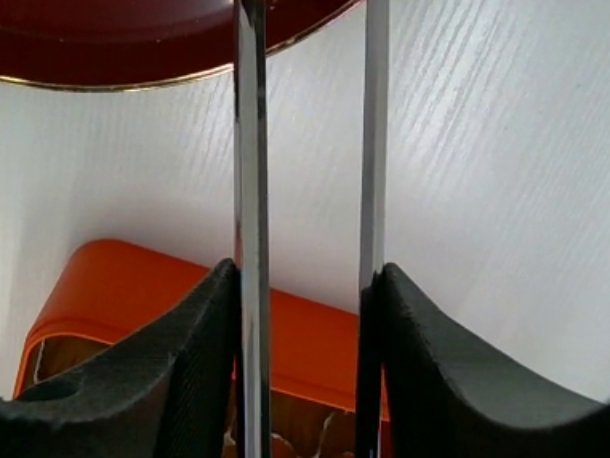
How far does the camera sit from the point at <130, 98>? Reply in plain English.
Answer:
Its depth is about 9.8 in.
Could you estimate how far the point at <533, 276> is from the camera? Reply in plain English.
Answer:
It's roughly 11.7 in from the lens.
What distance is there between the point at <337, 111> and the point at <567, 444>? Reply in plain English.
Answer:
~8.7 in
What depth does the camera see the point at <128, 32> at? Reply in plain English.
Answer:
It's about 9.1 in away.
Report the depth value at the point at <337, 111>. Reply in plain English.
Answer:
That's 9.9 in.
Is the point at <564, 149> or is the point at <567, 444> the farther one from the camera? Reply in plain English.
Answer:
the point at <564, 149>
